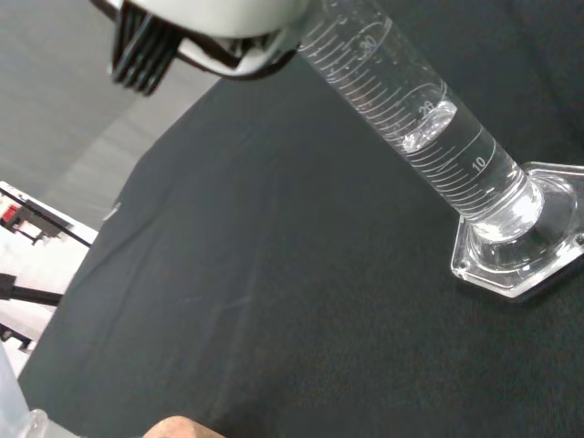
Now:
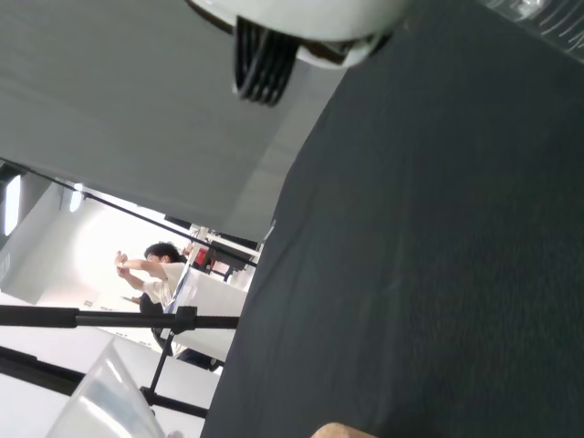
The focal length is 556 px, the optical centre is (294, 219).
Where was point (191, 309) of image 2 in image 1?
[5, 278]
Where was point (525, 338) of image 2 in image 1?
[348, 365]
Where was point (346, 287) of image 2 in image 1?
[196, 291]
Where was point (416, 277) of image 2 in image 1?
[266, 298]
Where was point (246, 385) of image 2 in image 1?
[66, 366]
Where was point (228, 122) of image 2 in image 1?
[83, 88]
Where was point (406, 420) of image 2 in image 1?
[240, 417]
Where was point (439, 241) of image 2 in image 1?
[291, 271]
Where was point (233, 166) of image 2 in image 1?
[78, 133]
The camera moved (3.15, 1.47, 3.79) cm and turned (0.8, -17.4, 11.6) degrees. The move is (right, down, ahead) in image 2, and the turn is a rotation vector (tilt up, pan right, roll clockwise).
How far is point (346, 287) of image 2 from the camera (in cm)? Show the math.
Same point in image 1: (196, 291)
Lens distortion: small
Without the rotation = (196, 291) rotated by (-0.8, 17.4, -11.6) degrees = (382, 300)
Disparity in x = 382 - 346 = 36 px
Pixels from centre = 382 - 294 = 88 px
Depth = (focal length * move right - pixels from centre * move ahead) / disparity = (556 * 3.15 - 88 * 3.79) / 36 = (1751.4 - 333.52) / 36 = 1417.88 / 36 = 39.4 cm
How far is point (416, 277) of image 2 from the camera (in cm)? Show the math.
Same point in image 1: (266, 298)
Lens distortion: small
Without the rotation = (266, 298) rotated by (-0.8, 17.4, -11.6) degrees = (455, 296)
Disparity in x = 455 - 416 = 39 px
Pixels from centre = 455 - 294 = 161 px
Depth = (focal length * move right - pixels from centre * move ahead) / disparity = (556 * 3.15 - 161 * 3.79) / 39 = (1751.4 - 610.19) / 39 = 1141.21 / 39 = 29.3 cm
